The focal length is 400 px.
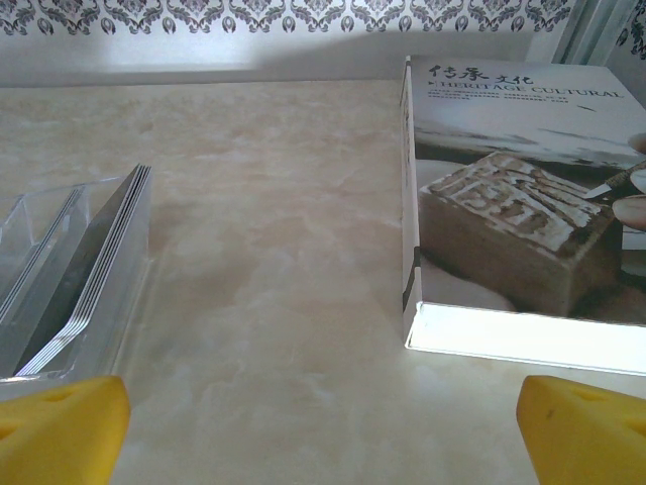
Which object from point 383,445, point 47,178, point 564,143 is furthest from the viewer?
point 47,178

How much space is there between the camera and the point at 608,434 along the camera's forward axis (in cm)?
6.7

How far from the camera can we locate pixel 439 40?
41.7 cm

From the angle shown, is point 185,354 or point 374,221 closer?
point 185,354

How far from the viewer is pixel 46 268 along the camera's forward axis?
0.158 metres

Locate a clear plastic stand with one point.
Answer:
(40, 304)

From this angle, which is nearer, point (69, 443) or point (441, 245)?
point (69, 443)

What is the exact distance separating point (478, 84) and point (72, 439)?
33.8 cm

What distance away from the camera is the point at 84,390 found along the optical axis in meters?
0.081

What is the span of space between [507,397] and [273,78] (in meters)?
0.384

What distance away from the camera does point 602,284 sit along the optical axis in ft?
0.575

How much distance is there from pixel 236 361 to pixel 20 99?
14.05 inches

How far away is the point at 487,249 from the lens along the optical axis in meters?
0.190

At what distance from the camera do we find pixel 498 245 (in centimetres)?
19.2

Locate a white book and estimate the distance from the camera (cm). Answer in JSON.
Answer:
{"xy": [525, 223], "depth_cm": 20.2}

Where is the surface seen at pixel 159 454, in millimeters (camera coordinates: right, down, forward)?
(-67, 85, 161)

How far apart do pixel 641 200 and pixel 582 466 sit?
0.203 meters

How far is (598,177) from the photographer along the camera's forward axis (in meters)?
0.231

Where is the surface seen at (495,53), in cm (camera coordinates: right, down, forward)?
(18.7, -21.1, 42.9)
